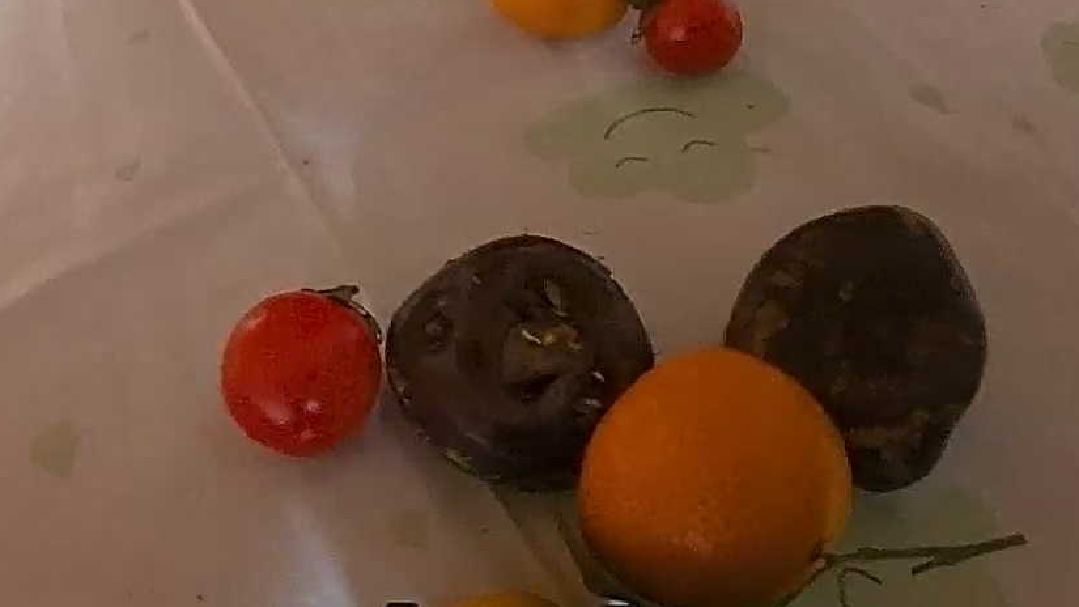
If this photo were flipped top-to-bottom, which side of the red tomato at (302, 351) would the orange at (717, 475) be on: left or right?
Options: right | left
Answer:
right
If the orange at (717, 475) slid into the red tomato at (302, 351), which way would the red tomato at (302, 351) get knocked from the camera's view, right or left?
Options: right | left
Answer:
left
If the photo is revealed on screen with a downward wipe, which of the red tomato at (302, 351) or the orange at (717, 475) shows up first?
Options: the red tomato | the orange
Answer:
the red tomato
